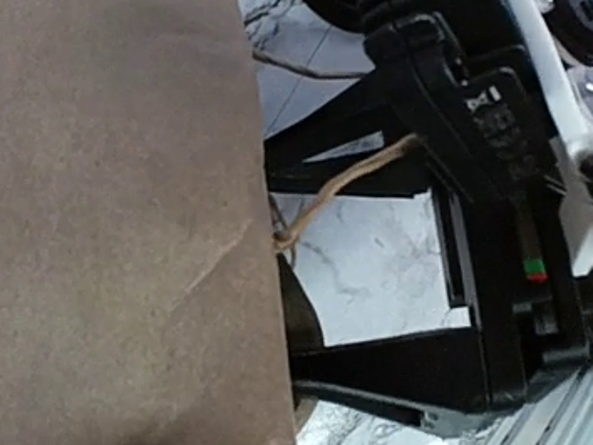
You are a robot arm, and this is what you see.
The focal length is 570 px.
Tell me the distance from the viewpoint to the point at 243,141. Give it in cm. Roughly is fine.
approximately 15 centimetres

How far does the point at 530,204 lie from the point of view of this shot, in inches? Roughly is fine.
approximately 6 inches

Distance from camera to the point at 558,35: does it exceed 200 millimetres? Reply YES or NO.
YES

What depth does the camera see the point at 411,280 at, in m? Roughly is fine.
approximately 0.34 metres

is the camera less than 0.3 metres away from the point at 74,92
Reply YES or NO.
YES

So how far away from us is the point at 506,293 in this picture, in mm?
approximately 137 millimetres

